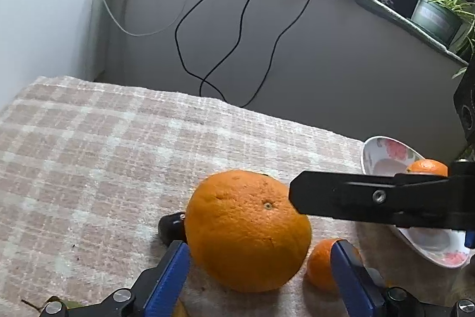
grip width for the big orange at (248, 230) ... 7 cm.
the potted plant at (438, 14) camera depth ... 45 cm.
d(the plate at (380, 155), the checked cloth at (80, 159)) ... 30 cm.
